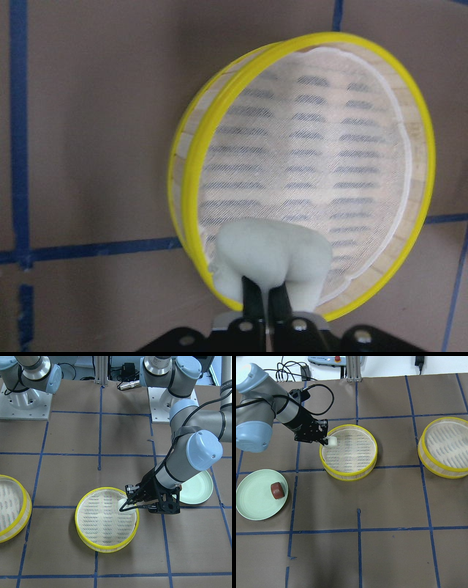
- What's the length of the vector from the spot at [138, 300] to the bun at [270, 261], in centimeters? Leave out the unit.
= 17.8
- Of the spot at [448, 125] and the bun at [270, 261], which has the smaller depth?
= bun at [270, 261]
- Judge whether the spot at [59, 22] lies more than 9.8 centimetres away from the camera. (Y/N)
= Y
